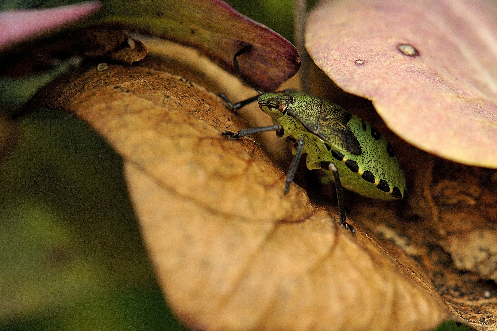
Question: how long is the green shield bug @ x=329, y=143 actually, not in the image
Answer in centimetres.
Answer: 1 cm

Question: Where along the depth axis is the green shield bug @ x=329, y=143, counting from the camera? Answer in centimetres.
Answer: 3 cm

